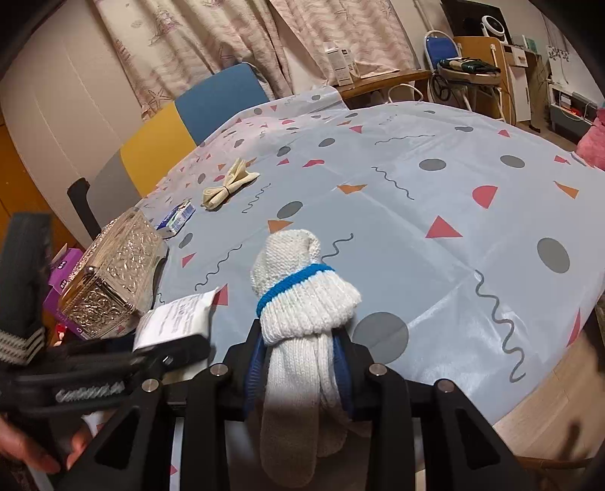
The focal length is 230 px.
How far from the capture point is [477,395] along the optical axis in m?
0.074

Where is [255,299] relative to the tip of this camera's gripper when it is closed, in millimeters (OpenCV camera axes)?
(-34, -9, 51)

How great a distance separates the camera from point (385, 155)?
259 mm

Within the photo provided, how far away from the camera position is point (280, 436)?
7.7cm

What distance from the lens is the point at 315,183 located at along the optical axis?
0.913 feet

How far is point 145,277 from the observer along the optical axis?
0.253 m

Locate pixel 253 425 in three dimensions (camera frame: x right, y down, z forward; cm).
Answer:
(-2.6, 9.4, 11.0)

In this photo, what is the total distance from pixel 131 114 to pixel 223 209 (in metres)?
1.254

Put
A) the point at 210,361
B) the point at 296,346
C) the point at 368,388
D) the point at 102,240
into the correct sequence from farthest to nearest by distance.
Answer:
the point at 102,240, the point at 210,361, the point at 296,346, the point at 368,388

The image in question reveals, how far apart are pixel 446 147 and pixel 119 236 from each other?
1.404 ft

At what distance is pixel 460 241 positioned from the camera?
13.3 cm

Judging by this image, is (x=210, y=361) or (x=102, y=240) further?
(x=102, y=240)

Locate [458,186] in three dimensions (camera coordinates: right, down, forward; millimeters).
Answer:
(149, -72, 168)

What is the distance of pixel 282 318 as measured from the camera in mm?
99

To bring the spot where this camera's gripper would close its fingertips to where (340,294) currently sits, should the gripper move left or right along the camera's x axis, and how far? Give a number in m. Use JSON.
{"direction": "right", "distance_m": 0.018}

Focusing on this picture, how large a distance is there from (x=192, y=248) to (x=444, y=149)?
360 mm

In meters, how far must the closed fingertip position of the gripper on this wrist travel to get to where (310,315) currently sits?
0.035

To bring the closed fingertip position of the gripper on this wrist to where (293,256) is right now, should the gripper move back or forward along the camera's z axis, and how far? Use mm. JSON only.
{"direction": "back", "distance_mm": 20}

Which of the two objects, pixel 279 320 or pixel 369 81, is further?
pixel 369 81

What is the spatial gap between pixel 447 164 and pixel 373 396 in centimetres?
24.4

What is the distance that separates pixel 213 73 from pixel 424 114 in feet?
3.644

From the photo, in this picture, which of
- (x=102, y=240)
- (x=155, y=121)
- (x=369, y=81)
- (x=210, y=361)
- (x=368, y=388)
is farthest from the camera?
(x=155, y=121)

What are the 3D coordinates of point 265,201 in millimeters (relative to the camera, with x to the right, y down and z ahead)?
(-42, -84, 301)

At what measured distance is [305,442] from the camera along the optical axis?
0.074 metres

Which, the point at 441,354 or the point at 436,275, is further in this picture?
the point at 436,275

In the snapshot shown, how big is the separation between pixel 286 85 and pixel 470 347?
1.231 m

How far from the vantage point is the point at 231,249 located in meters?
0.251
